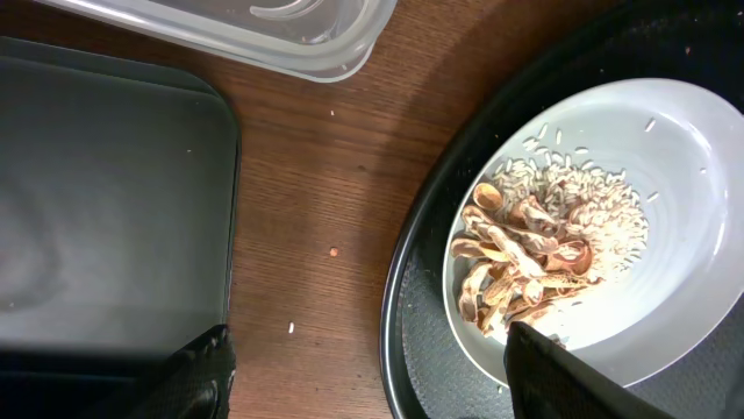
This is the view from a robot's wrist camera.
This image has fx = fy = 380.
How far off is the pale round plate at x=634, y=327 from whoever took this picture (inches)? Just the number. -> 9.5
Determine whether the pale round plate is positioned to the right of the gripper in the frame. True or false? -> True
